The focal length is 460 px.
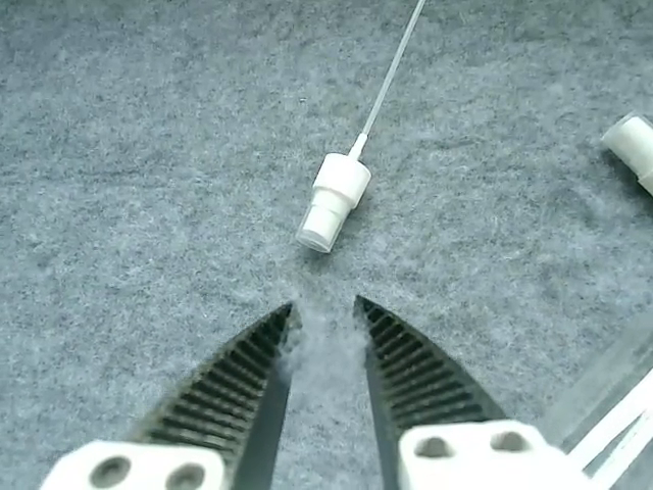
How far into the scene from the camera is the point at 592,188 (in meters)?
0.209

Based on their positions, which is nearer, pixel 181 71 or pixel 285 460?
pixel 285 460

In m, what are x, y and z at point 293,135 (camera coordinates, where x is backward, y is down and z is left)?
(-0.237, -0.056, 0.017)

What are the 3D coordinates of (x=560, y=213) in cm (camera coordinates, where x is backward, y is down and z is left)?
(-20.7, -1.4, -10.5)

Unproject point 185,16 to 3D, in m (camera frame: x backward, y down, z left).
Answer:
(-0.272, -0.134, 0.083)

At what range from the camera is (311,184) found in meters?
0.227

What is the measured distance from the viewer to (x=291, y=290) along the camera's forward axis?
0.690ft

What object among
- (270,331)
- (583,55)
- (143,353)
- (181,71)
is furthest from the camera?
(181,71)

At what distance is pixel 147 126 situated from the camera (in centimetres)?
25.0

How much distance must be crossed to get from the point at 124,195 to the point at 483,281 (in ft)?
0.592

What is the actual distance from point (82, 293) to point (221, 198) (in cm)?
8.1

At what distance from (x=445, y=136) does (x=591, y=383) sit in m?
0.125

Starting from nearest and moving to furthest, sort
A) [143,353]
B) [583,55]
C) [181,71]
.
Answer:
[143,353], [583,55], [181,71]

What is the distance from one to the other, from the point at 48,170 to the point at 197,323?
123mm

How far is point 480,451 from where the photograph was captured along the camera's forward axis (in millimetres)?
75

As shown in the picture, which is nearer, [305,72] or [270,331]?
[270,331]

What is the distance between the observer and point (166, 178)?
238mm

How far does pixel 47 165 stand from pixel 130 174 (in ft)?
0.160

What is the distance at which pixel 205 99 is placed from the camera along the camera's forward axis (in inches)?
9.88

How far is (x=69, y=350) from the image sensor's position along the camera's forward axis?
0.214 meters

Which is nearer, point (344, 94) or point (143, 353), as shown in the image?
point (143, 353)

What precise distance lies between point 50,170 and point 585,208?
0.268 metres

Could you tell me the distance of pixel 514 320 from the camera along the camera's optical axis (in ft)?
0.639
